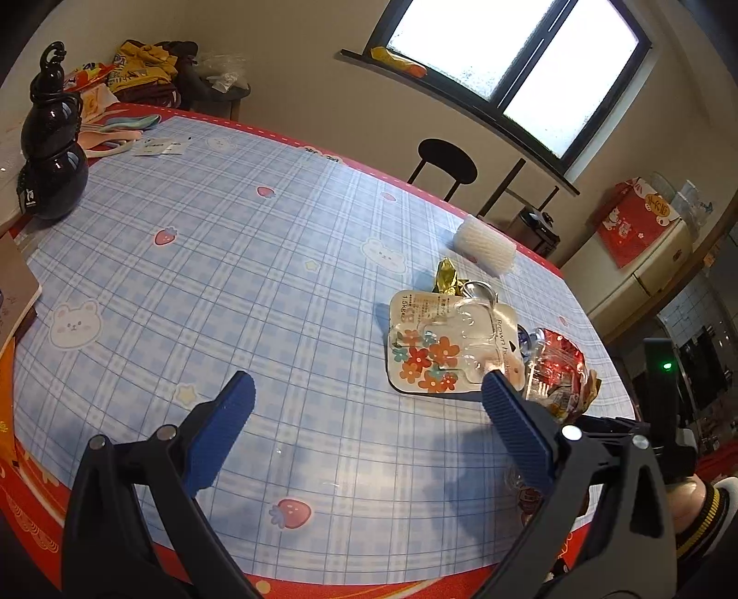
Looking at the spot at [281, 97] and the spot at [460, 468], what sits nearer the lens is the spot at [460, 468].
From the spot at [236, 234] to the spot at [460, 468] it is 340 millimeters.
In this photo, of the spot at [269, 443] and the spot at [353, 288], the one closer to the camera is the spot at [269, 443].
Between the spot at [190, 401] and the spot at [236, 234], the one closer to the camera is the spot at [190, 401].
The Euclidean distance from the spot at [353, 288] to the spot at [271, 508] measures 236 millimeters.
